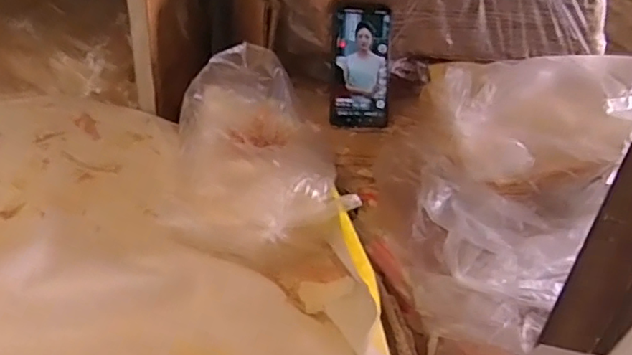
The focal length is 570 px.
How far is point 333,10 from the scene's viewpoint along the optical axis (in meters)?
0.734

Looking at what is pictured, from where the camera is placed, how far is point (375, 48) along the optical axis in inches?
29.25

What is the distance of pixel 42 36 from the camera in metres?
0.870

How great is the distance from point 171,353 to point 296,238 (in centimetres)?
16.8

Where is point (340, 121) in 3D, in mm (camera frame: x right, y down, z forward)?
(32, -73, 744)

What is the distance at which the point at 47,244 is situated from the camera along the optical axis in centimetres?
54.9

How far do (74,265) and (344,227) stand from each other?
0.258 metres

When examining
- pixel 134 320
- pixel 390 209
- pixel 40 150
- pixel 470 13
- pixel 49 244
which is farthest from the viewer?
pixel 470 13

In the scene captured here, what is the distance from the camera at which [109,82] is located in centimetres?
82.9

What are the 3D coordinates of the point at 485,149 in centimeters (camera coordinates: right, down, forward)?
(18.6, -3.1, 63.1)

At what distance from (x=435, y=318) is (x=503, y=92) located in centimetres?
32.7

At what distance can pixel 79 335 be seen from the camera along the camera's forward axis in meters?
0.481

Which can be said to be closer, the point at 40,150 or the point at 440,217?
the point at 440,217

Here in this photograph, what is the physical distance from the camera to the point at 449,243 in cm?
54.4

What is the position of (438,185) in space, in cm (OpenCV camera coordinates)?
(13.1, 0.8, 60.9)

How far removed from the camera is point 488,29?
783mm

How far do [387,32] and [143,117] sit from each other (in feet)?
1.140

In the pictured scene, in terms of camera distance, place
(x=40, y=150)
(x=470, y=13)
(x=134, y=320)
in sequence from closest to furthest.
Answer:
(x=134, y=320)
(x=40, y=150)
(x=470, y=13)

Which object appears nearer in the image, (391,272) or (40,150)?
(391,272)

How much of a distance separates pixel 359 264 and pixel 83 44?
63.9 centimetres

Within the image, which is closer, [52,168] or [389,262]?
[389,262]

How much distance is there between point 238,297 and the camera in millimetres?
521

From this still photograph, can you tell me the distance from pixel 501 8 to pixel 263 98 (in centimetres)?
34.3
